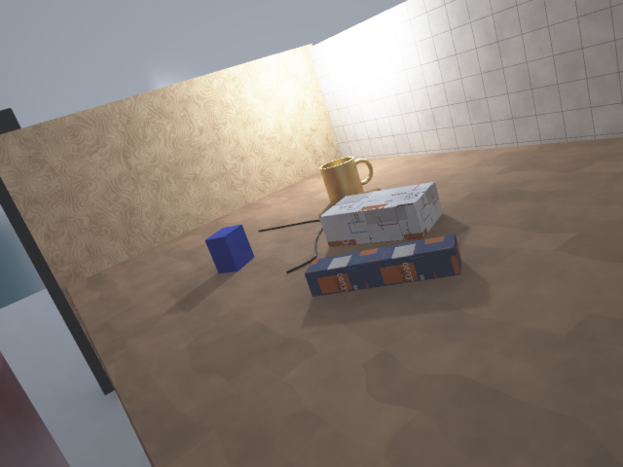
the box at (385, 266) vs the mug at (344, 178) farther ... mug
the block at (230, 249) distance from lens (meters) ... 0.828
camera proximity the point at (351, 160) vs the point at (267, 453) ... point at (267, 453)
